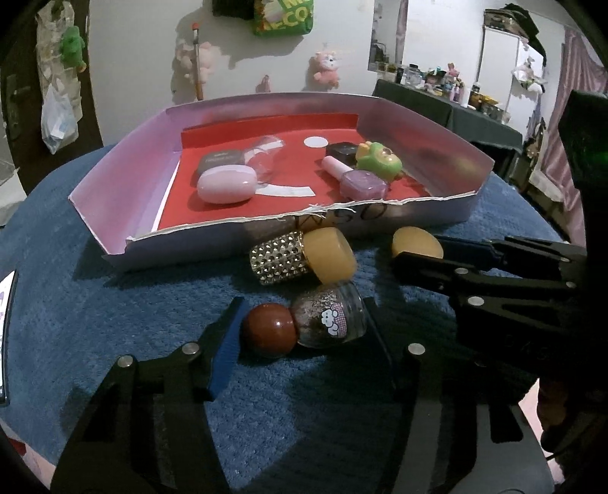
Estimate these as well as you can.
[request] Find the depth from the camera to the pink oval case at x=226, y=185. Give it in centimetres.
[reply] roughly 17.7 centimeters
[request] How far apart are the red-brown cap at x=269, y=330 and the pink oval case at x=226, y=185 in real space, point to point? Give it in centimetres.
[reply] roughly 12.5 centimeters
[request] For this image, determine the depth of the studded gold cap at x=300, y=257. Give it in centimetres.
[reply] roughly 12.4 centimeters
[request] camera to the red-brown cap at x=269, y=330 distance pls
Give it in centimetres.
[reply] roughly 9.6 centimeters
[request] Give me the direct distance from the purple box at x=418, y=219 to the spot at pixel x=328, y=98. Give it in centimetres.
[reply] roughly 23.0 centimeters
